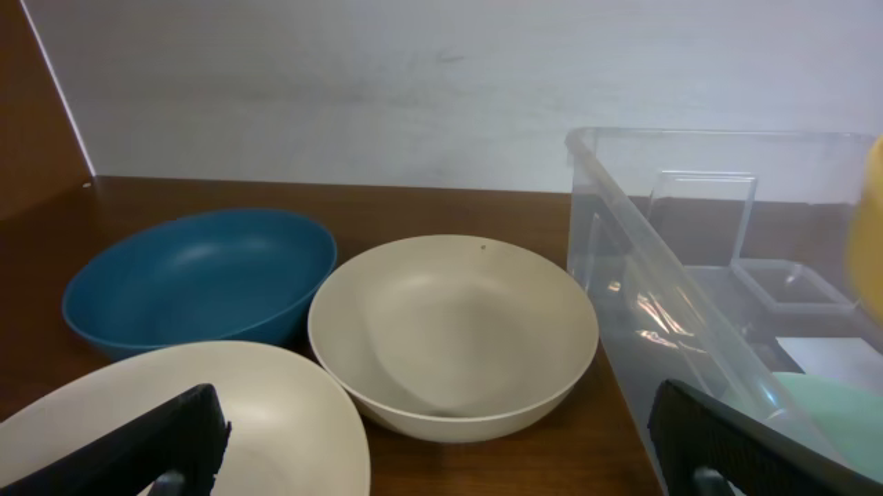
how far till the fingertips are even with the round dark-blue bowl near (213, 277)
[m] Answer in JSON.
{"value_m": 0.303}
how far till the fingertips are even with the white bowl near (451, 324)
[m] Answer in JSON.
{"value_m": 0.240}
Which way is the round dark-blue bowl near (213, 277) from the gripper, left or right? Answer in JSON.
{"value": "left"}
